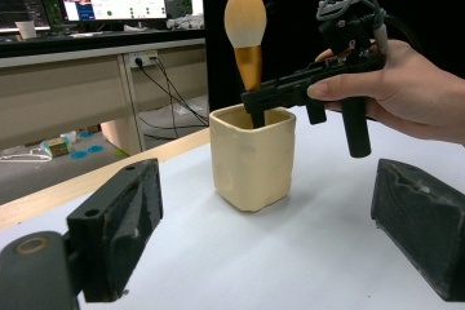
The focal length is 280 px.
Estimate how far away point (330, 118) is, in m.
0.638
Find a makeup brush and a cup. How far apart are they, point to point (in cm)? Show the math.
Makeup brush: at (249, 61), depth ≈ 29.7 cm
Cup: at (252, 151), depth ≈ 29.6 cm
Gap in the image plane ≈ 9.6 cm
Depth gap = 29.7 - 29.6 = 0.1 cm
Distance = √(gap in the image plane² + depth gap²) = √(9.6² + 0.1²) = 9.6 cm
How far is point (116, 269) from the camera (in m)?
0.069
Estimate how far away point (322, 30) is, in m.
0.264
